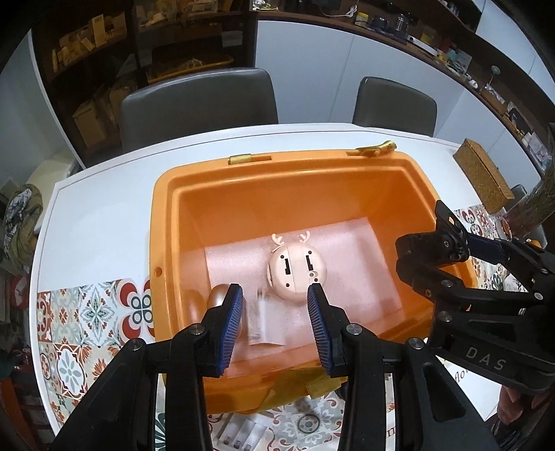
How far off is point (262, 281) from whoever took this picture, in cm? About 26.7 centimeters from the camera.
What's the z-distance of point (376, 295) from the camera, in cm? Roughly 27.1 centimeters from the viewpoint.
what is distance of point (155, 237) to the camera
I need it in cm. The depth is 14.0 centimeters.
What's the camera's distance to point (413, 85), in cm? 76.7 centimeters from the camera.
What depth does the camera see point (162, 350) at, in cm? It's 6.7 centimeters away.
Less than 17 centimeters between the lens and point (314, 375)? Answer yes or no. Yes.
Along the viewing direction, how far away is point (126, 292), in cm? Its depth is about 24.8 centimeters.
